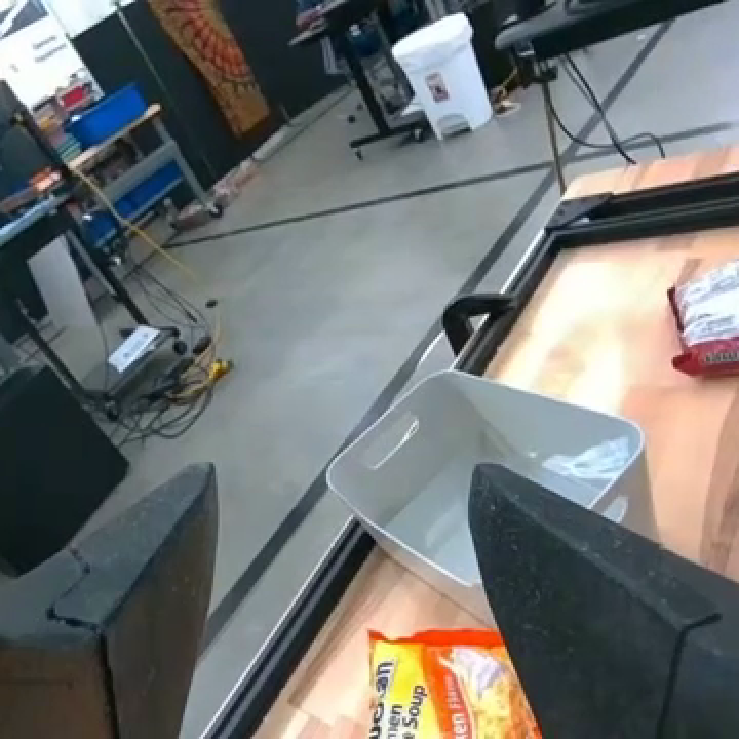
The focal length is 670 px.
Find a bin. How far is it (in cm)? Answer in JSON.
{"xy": [436, 54], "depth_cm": 432.5}
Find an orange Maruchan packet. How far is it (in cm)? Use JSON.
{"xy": [450, 696], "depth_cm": 37.2}
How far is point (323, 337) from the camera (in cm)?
303.3
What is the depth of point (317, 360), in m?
2.90
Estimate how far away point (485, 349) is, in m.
0.66
